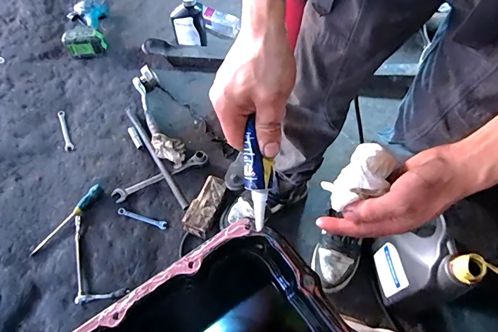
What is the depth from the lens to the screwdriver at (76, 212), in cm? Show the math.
Edges: (98, 184), (31, 256)
True size across the view ≈ 26.4 cm
Size in pixels = √((98 − 31)² + (256 − 184)²) = 98 px
Focal length ≈ 370 px
Distance = focal length × true size ÷ size in pixels = 370 × 26.4 ÷ 98 = 99.7 cm
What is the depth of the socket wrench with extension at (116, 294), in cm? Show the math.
Edges: (79, 214), (79, 305)
True size across the view ≈ 22.5 cm
Size in pixels = 305 − 214 = 91 px
Distance = focal length × true size ÷ size in pixels = 370 × 22.5 ÷ 91 = 91.5 cm
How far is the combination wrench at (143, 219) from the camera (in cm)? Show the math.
Edges: (117, 210), (168, 227)
True size across the view ≈ 14.7 cm
Size in pixels = √((168 − 117)² + (227 − 210)²) = 54 px
Distance = focal length × true size ÷ size in pixels = 370 × 14.7 ÷ 54 = 100.7 cm
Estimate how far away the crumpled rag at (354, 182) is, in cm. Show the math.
Edges: (332, 209), (389, 152)
True size across the view ≈ 8.7 cm
Size in pixels = √((389 − 332)² + (209 − 152)²) = 81 px
Distance = focal length × true size ÷ size in pixels = 370 × 8.7 ÷ 81 = 39.7 cm
